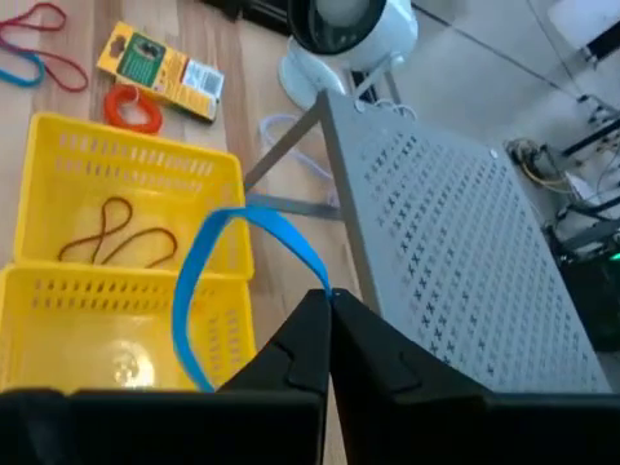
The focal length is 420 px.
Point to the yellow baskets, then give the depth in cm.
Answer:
(119, 279), 25.9 cm

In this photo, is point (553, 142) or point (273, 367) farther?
point (553, 142)

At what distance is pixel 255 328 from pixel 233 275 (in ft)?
0.259

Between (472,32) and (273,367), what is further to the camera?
(472,32)

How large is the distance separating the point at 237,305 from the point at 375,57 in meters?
0.315

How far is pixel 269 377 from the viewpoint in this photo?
0.201 ft

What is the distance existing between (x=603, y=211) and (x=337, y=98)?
353.8 centimetres

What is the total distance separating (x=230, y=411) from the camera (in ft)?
0.113

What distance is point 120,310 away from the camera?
29.3 centimetres

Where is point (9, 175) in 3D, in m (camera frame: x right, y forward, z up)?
(-0.220, 0.295, 0.042)

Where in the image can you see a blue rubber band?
(222, 279)

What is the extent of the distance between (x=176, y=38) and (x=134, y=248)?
263 mm

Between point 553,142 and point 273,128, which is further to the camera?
point 553,142

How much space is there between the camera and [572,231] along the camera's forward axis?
303.2 cm

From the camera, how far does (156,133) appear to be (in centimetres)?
38.7

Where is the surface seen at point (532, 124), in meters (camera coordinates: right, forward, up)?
(1.886, 3.675, 0.915)

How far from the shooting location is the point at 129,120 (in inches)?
14.76

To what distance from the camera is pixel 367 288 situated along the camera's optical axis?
0.244 m

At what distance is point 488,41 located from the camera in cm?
396.4
